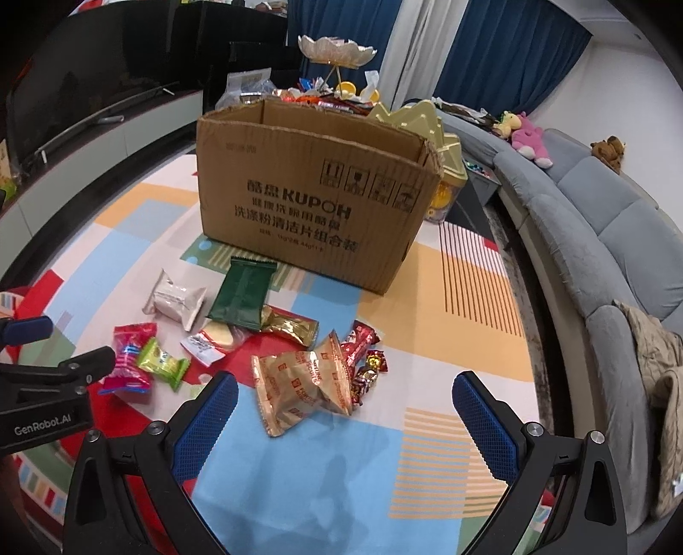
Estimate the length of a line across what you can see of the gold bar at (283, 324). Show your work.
Actual size ≈ 5.5 cm
Opposite edges: (261, 317), (316, 335)
Apparent size = sqrt((316 - 261)^2 + (335 - 317)^2) = 58 px
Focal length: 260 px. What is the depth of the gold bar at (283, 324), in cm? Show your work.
Distance = focal length * actual size / apparent size = 260 * 5.5 / 58 = 24.7 cm
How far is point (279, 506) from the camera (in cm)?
14.5
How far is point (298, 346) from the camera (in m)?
0.238
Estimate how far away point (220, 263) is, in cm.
27.9
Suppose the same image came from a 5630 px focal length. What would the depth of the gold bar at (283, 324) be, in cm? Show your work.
Distance = focal length * actual size / apparent size = 5630 * 5.5 / 58 = 533.9 cm
